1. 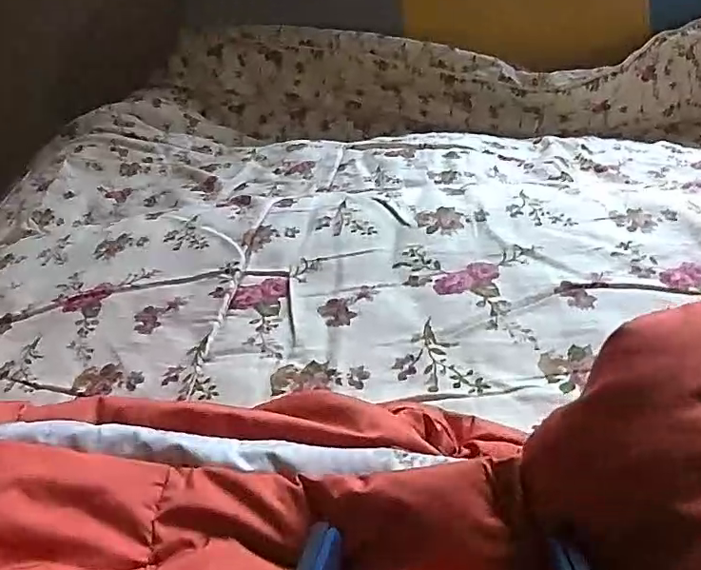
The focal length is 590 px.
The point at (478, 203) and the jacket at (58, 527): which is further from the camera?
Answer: The point at (478, 203)
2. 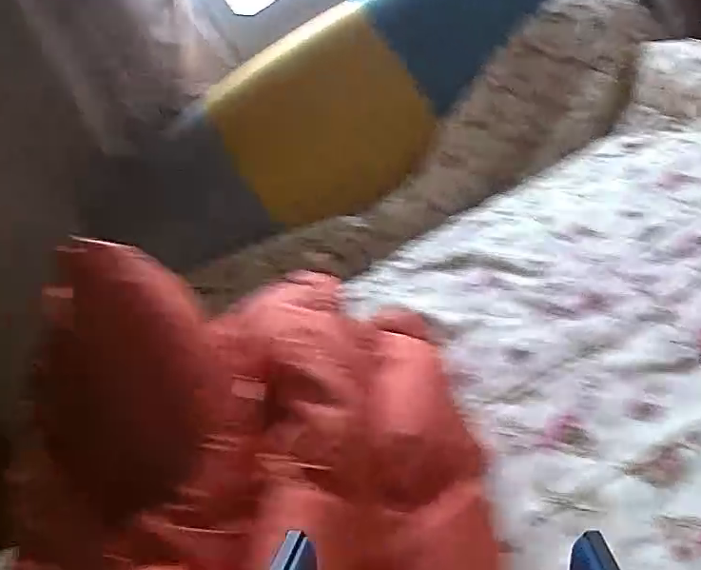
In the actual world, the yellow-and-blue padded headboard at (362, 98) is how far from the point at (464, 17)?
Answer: 27.2 cm
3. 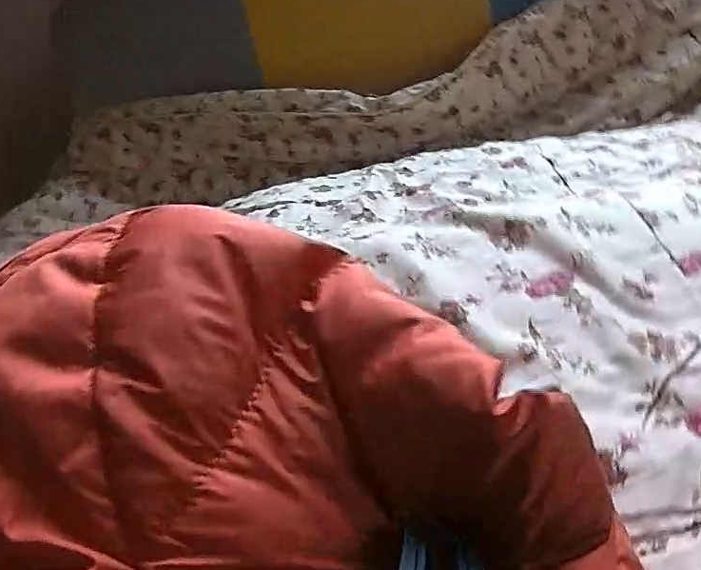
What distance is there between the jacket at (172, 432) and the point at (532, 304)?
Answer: 23.3 cm
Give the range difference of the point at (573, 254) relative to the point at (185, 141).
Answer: -63.0 cm
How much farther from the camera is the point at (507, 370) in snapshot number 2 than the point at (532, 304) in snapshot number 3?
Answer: 7.6 cm
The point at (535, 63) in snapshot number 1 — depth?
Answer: 81.4 cm
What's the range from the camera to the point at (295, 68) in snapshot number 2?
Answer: 116.2 cm
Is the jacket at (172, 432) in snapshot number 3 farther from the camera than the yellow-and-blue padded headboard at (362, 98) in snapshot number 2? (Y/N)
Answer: N
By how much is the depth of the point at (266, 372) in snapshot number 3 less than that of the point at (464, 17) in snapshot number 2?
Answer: 98.9 cm
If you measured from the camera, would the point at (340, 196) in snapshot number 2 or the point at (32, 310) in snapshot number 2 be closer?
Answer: The point at (340, 196) in snapshot number 2
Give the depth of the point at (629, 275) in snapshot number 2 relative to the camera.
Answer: 38.9 cm
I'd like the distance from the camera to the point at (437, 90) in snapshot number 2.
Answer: 112.9 cm
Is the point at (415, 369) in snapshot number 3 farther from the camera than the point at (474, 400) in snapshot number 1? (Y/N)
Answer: N
